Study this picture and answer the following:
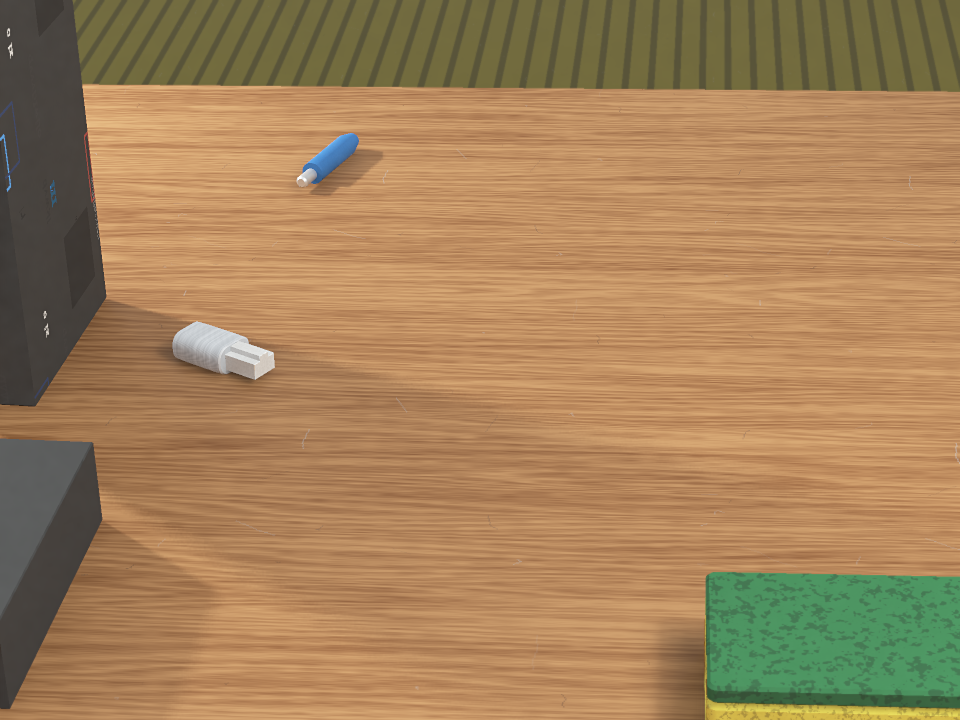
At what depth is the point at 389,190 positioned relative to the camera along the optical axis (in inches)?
41.49

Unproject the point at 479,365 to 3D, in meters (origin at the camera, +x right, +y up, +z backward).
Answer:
(0.000, -0.002, -0.908)

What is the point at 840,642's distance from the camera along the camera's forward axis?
2.277ft

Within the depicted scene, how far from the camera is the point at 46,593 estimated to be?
0.75m

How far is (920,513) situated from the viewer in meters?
0.81

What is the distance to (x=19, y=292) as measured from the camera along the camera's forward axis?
0.86 meters

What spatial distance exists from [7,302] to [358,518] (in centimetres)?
16.2

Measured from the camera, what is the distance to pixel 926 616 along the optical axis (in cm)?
70.5

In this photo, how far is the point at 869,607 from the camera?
71.0 cm

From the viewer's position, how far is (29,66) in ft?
2.83

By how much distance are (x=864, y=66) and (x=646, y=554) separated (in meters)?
2.85

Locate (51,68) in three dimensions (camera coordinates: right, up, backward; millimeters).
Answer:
(-161, 109, -885)

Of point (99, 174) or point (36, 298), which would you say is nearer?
point (36, 298)

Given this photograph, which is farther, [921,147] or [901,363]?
[921,147]

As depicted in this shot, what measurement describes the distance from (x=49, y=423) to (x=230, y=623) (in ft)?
0.51

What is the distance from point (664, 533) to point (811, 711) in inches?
5.22

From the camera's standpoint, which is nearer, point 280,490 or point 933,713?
point 933,713
